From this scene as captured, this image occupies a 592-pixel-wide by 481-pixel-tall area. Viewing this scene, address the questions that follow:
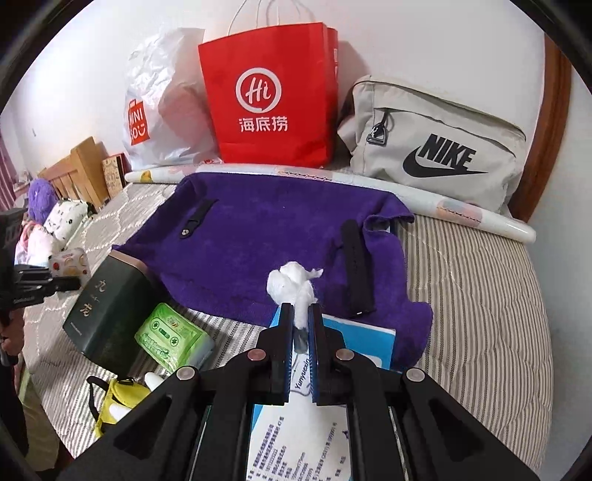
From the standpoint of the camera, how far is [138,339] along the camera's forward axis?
0.571 feet

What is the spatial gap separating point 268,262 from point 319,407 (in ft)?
0.57

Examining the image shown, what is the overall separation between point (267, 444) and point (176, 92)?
0.52 metres

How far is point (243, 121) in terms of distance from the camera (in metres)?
0.36

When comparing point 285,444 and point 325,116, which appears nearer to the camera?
point 285,444

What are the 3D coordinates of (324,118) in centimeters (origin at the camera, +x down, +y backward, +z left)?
(-22.0, -32.7, -3.9)

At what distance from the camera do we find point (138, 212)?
1.193ft

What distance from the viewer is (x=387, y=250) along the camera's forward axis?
232 mm

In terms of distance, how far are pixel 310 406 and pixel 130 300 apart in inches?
7.56

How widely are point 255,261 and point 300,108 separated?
0.845 ft

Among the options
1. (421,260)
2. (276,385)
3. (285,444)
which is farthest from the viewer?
(421,260)

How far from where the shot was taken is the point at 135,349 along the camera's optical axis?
7.18 inches

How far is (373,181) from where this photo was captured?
311 millimetres

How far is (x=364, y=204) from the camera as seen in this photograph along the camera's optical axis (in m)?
0.29

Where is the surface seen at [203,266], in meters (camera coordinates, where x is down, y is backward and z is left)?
(0.018, -0.259, 0.118)

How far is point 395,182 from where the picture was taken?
32.3 cm

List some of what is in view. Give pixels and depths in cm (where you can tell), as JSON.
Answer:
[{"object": "white cotton wad", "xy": [292, 285], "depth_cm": 14.7}, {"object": "red paper bag", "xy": [269, 96], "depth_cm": 31.3}, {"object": "rolled mat", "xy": [462, 211], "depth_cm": 27.8}, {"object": "Nike bag", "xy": [436, 148], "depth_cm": 26.9}, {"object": "green wipes pack", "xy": [170, 333], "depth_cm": 17.7}, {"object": "yellow pouch", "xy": [108, 400]}]

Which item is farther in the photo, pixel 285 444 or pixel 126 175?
pixel 126 175
